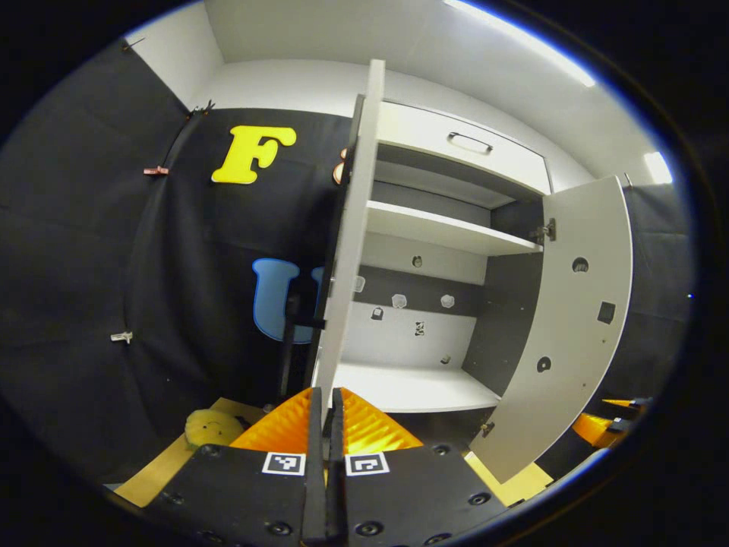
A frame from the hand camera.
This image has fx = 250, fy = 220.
| depth at the surface at 397,359 | 0.759 m |
| est. distance the surface at 515,220 to the surface at 397,359 | 0.622 m |
| distance the surface at 443,197 to the surface at 483,390 | 0.691 m |
| the surface at 339,372 z-depth | 0.641 m |
| nearer of the surface at 483,390 and the surface at 443,197 | The surface at 483,390 |
| the surface at 131,170 observed depth | 0.454 m |
| distance from the surface at 392,365 to the surface at 339,372 | 0.202 m |
| the surface at 515,220 distance from lens | 0.612 m |
